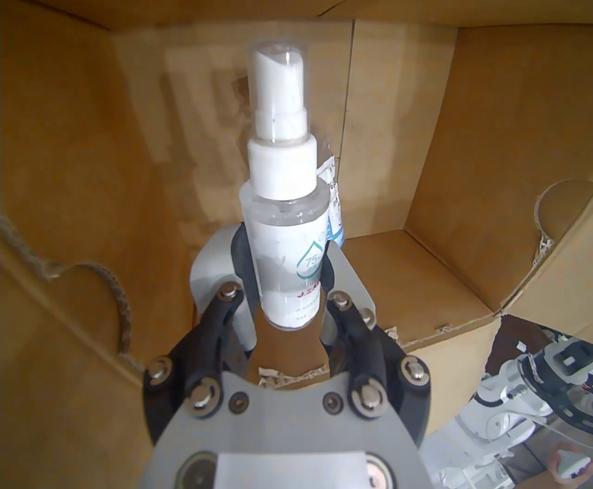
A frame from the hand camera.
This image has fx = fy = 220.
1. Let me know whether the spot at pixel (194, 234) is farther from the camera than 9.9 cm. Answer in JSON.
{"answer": true}
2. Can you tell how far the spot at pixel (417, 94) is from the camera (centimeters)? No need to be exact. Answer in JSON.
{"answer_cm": 21}
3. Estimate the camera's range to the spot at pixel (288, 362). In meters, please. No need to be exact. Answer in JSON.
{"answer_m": 0.18}
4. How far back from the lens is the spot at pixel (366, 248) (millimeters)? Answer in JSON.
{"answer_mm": 288}
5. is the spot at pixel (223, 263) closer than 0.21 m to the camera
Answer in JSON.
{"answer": true}
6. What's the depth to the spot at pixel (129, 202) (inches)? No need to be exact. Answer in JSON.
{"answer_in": 5}
